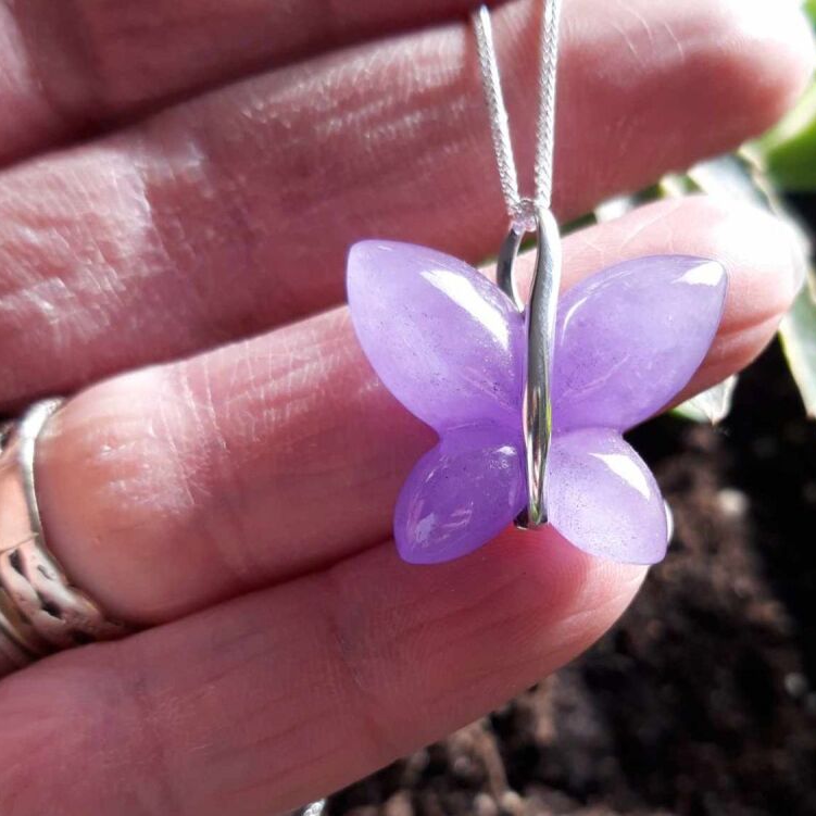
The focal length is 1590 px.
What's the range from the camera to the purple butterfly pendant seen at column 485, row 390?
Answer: approx. 14.2cm
